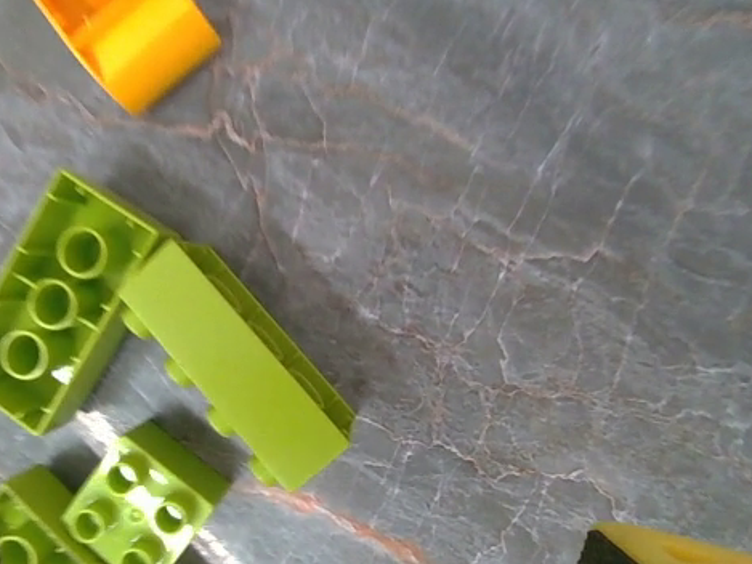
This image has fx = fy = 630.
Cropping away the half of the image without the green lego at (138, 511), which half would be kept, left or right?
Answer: Left
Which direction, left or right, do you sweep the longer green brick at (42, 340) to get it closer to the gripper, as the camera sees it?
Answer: Right
